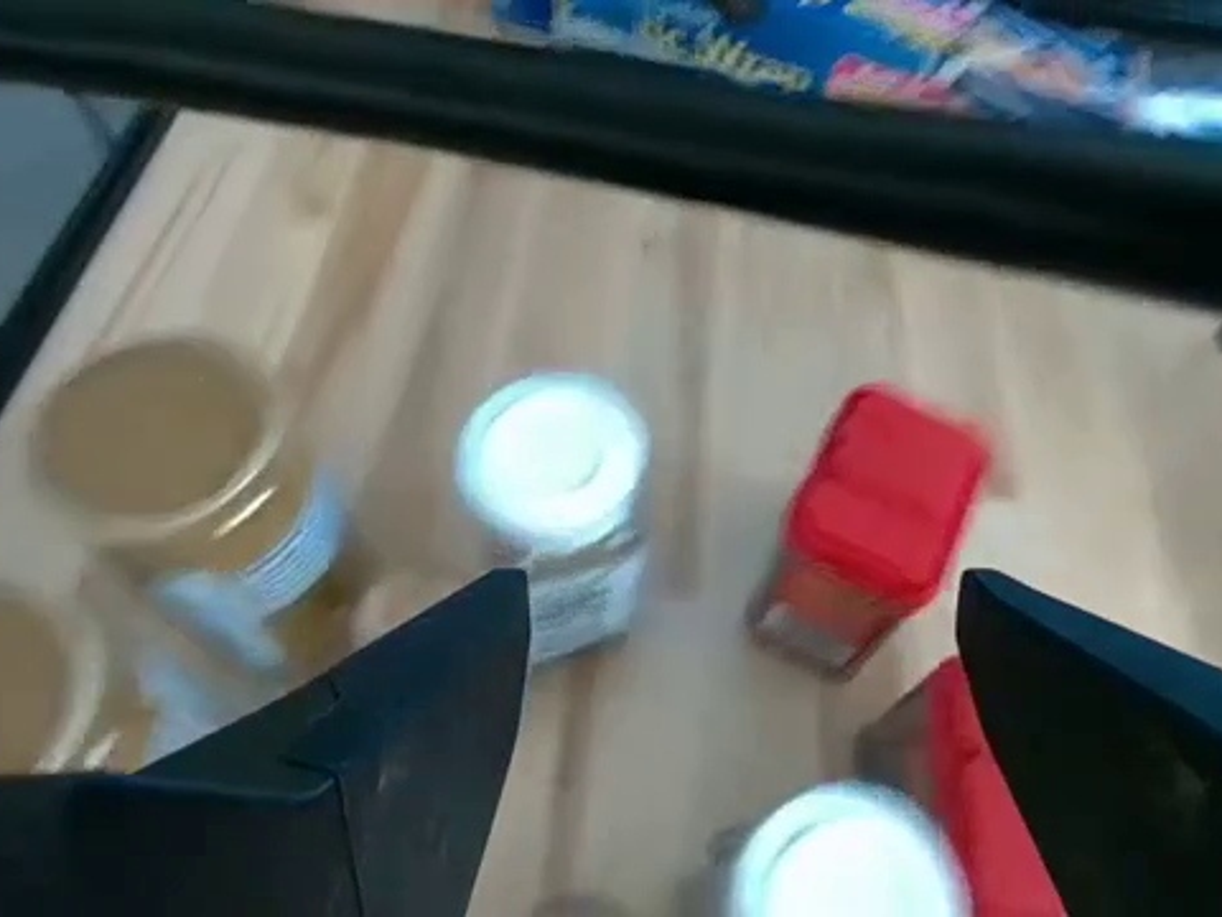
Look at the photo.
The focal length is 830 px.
1. Measuring sideways from the tan lid near (154, 436), which edge of the frame, right or left, could a ruler reach only in the longest distance?
right
2. For a person standing opposite the camera and facing it, which side of the tan lid near (154, 436) is the white-lidded jar near (556, 434) on from their point of view, left or right?
left
